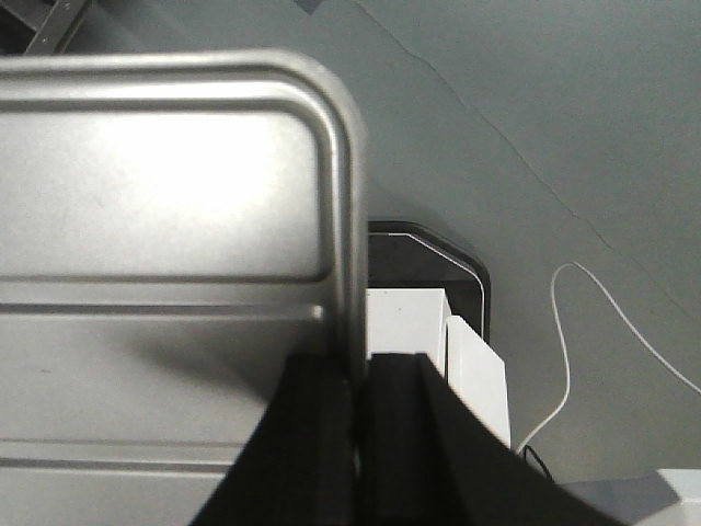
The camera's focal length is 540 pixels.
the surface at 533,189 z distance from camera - 913 millimetres
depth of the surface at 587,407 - 1311 millimetres
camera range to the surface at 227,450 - 133 millimetres
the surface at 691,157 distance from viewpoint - 749 millimetres
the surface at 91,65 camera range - 102 millimetres
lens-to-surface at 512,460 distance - 77 millimetres
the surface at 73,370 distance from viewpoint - 120 millimetres
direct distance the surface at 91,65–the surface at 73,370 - 66 millimetres
